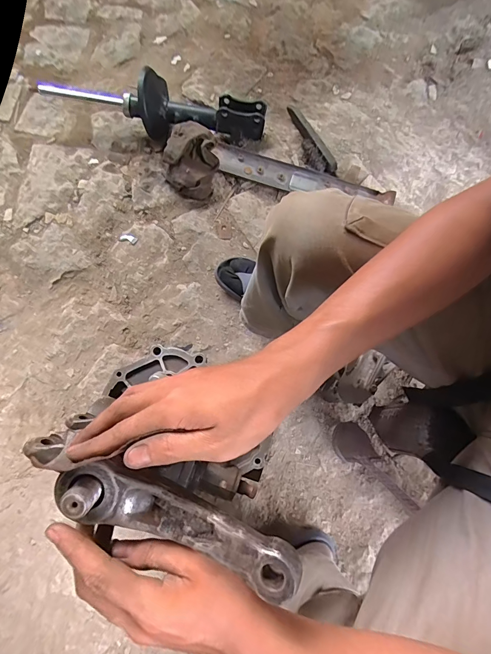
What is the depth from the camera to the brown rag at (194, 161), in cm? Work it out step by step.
Edge pixels: (190, 121), (190, 199)
Physical span across the view: about 19.8 cm
Span in pixels = 199 - 121 = 78 px
Focal length: about 340 px
Depth = focal length * physical span / span in pixels = 340 * 19.8 / 78 = 86.3 cm
